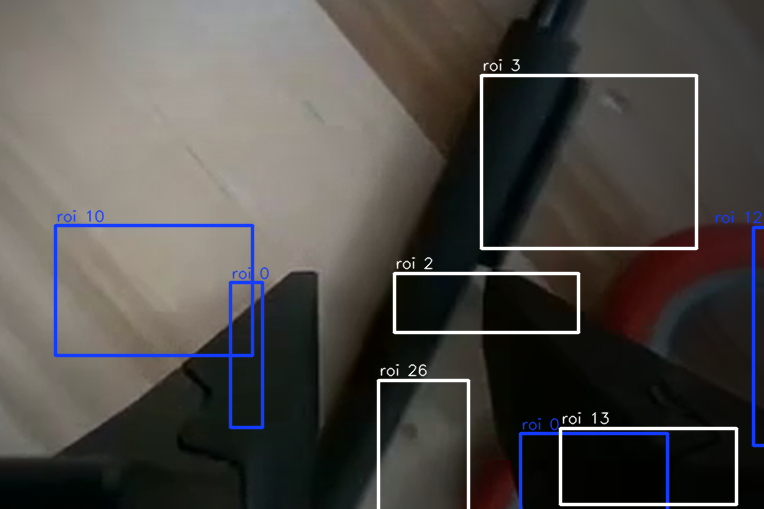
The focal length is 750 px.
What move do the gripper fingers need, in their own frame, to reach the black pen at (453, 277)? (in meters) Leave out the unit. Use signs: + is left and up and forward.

(-0.005, 0.005, -0.002)

